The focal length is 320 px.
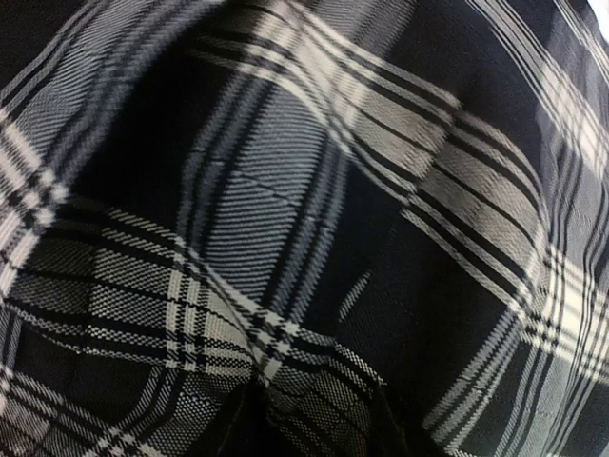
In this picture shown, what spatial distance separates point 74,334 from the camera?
0.236ft

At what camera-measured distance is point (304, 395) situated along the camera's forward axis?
3.19 inches

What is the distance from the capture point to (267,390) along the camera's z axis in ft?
0.264

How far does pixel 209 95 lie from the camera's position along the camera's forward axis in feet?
0.268

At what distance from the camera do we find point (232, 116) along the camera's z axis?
0.081 m

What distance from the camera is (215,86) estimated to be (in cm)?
8.2

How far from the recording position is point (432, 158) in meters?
0.092

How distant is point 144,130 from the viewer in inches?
3.17

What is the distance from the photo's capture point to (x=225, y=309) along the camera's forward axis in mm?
81
